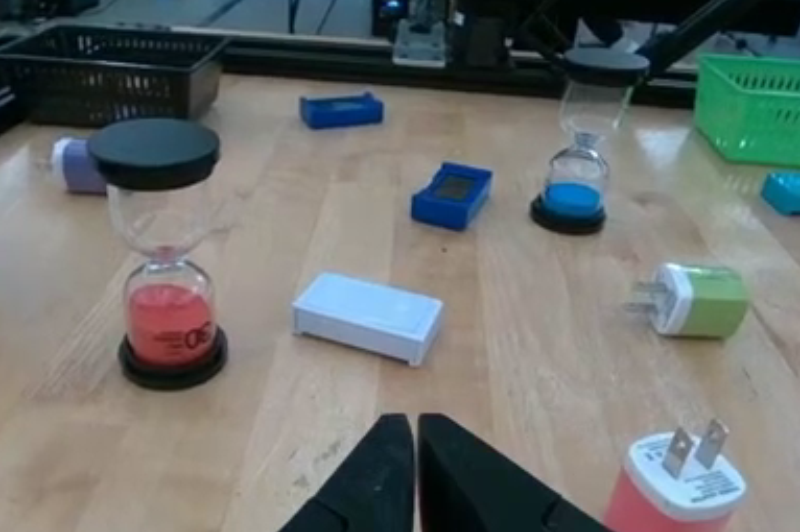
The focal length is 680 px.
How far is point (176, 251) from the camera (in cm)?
25.8
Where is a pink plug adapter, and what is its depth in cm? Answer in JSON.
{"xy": [677, 499], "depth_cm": 19.4}
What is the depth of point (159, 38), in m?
0.577
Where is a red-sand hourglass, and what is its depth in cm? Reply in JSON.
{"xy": [153, 153], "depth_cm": 22.9}
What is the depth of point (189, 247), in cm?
26.0
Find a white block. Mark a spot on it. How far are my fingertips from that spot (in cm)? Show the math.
Where the fingertips would meet: at (408, 436), depth ~ 11.0 cm
White block: at (374, 318), depth ~ 29.5 cm
Ahead = object depth - fingertip depth = 29.5 - 11.0 = 18.5 cm
Right of the fingertips ~ 0.3 cm
Down from the fingertips ~ -1.9 cm
Total distance = sqrt(ahead**2 + right**2 + down**2) = sqrt(18.5**2 + 0.3**2 + (-1.9)**2) = 18.6 cm
